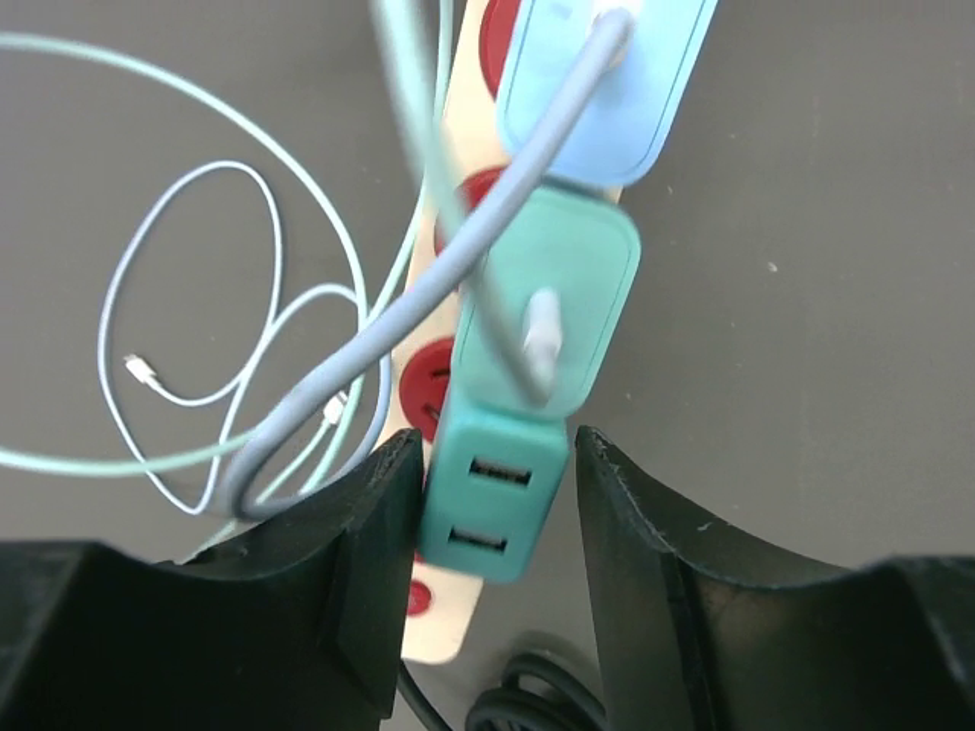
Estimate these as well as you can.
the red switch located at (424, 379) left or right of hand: left
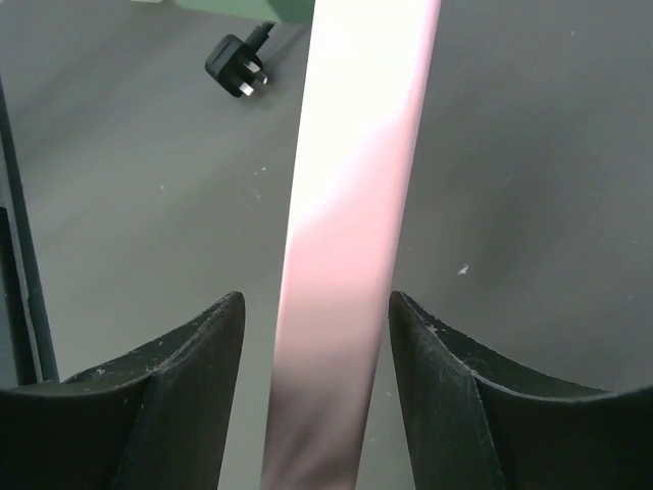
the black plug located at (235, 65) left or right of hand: left
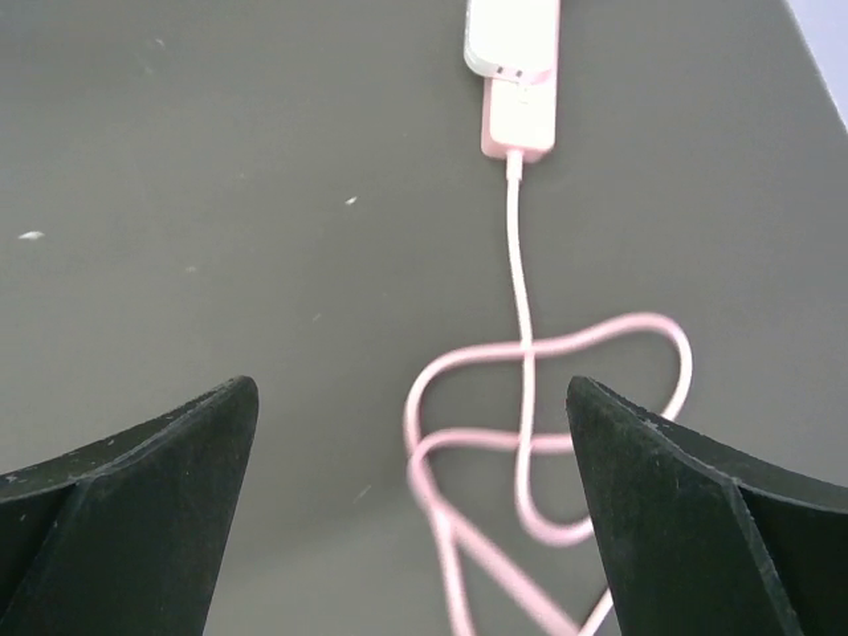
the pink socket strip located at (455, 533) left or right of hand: right
